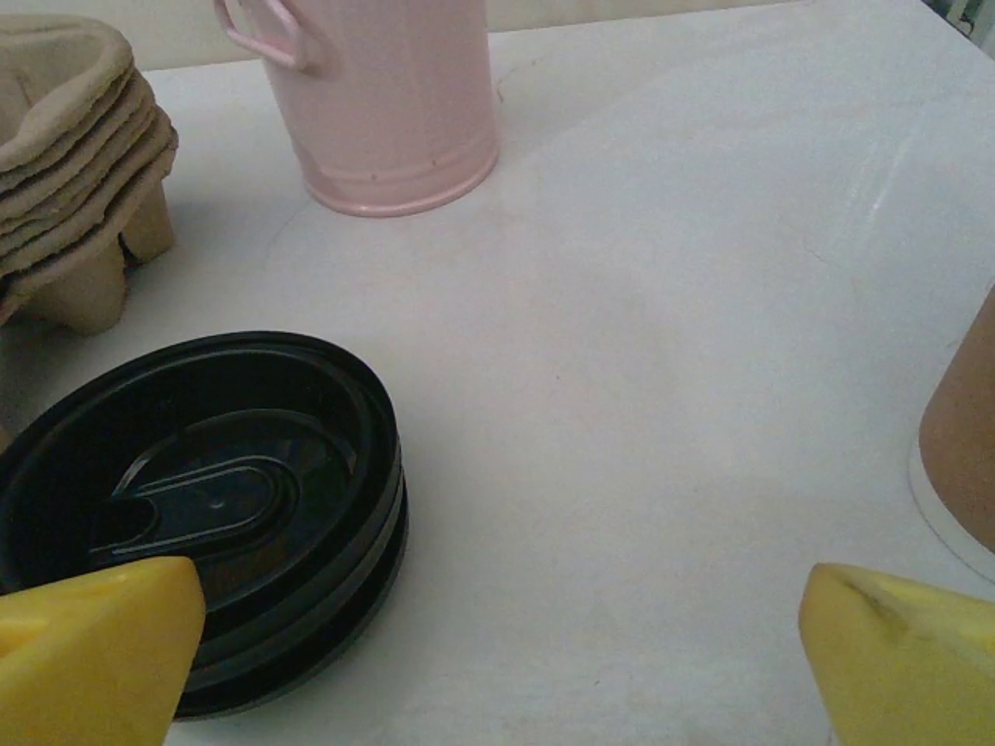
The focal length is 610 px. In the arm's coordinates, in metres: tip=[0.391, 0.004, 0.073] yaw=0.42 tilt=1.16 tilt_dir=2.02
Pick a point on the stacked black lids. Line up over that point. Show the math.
Stacked black lids: pixel (219, 498)
Where the gripper would land: (521, 686)
Gap right in the image ≈ -0.071 m
Gap up in the image ≈ 0.036 m
Image right, in the arm's axes = (cos(yaw), sin(yaw)) = (cos(0.42), sin(0.42)) = (0.913, 0.408)
Image up, in the arm's axes = (-sin(yaw), cos(yaw)) = (-0.408, 0.913)
Move = gap right * image right + gap up * image up = -0.071 * (0.913, 0.408) + 0.036 * (-0.408, 0.913) = (-0.080, 0.004) m
New position = tip + move = (0.391, 0.004) + (-0.080, 0.004) = (0.311, 0.008) m
Length of the move = sqrt((-0.080)^2 + 0.004^2) = 0.080 m
Lined up before moving (within 0.02 m)? 0.080 >= 0.02, so no
